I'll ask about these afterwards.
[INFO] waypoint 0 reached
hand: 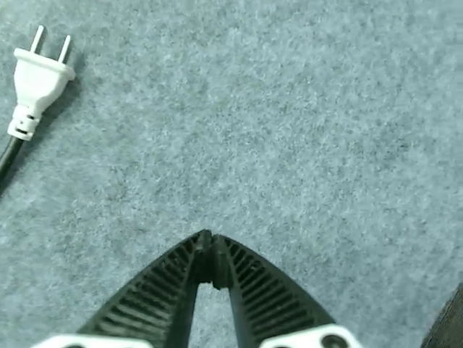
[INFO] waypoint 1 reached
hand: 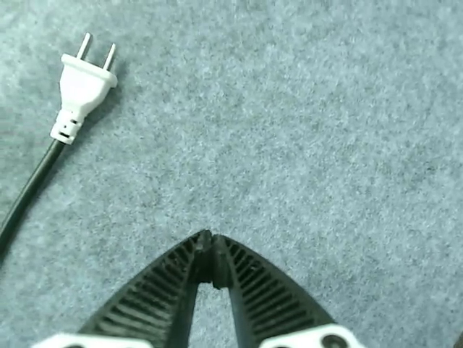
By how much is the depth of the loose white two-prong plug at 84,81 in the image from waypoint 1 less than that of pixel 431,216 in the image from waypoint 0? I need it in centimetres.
4.0 cm.
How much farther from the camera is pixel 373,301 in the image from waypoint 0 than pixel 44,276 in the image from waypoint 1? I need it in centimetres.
2.9 cm.
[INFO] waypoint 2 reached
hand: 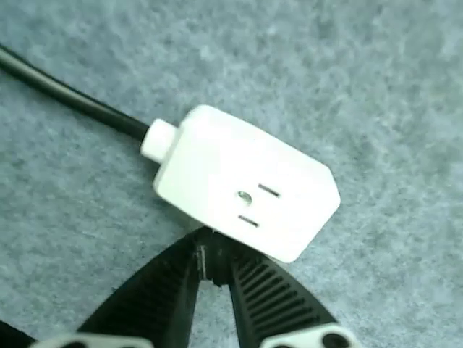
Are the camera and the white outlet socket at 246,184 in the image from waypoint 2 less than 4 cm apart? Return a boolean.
False
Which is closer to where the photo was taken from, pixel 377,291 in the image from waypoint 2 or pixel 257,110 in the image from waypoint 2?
Pixel 257,110 in the image from waypoint 2.
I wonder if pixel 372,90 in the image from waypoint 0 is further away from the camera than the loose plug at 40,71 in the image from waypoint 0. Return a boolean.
True
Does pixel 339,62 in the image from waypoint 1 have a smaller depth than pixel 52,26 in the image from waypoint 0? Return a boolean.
False
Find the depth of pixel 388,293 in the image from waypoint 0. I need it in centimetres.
18.3 cm.
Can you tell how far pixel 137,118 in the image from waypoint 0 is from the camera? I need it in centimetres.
16.6 cm.
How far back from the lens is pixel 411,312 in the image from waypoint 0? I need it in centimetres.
18.5 cm.
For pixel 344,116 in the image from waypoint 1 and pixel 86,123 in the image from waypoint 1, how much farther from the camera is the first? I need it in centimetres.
2.7 cm.
